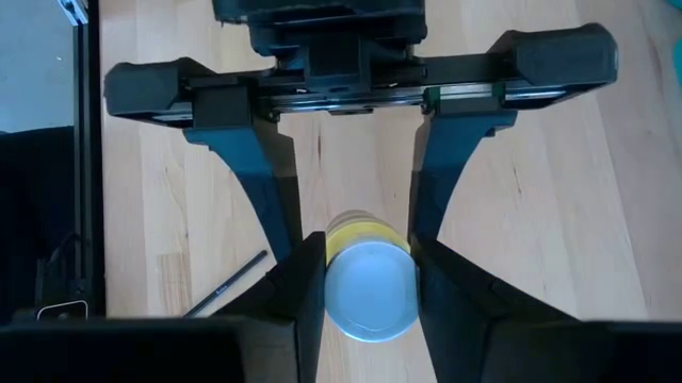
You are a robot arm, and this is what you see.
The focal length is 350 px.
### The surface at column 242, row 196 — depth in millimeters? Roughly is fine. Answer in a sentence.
The z-distance from the camera to the surface at column 242, row 196 is 327 millimeters.

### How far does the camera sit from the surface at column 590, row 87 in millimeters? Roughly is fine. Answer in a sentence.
The surface at column 590, row 87 lies at roughly 111 millimeters from the camera.

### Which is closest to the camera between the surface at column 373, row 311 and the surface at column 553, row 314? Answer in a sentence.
In the comparison between the surface at column 373, row 311 and the surface at column 553, row 314, the closer to the camera is the surface at column 553, row 314.

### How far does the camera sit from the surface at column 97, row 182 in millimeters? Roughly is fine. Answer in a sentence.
From the look of it, the surface at column 97, row 182 is 356 millimeters from the camera.

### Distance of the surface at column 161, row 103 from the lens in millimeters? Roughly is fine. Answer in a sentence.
The distance from the camera to the surface at column 161, row 103 is 123 millimeters.

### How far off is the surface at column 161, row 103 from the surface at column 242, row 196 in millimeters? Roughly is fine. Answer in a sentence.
The Euclidean distance from the surface at column 242, row 196 to the surface at column 161, row 103 measures 209 millimeters.

